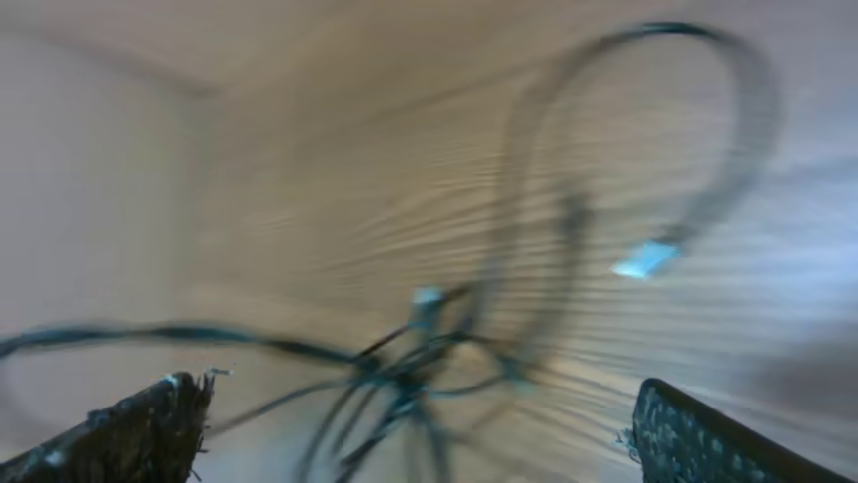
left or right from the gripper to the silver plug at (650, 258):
Right.
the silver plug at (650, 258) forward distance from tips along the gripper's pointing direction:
0.15 m.
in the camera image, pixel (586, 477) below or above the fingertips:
Below.
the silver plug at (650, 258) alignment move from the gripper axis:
Right 0.13 m, down 0.04 m.
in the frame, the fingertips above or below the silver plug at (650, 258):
Below.
